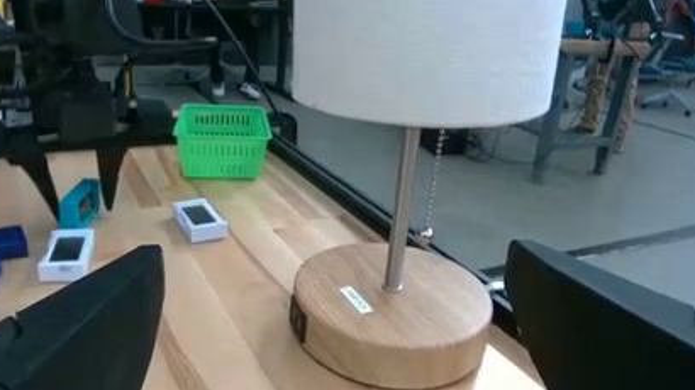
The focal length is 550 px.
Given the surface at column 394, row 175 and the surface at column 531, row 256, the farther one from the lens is the surface at column 394, row 175.
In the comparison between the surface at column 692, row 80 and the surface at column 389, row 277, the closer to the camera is the surface at column 389, row 277.
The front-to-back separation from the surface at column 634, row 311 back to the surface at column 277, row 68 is 15.6 feet.
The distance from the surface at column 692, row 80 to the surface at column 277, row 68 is 13.4 feet.
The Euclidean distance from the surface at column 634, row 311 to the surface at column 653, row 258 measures 9.5 feet.
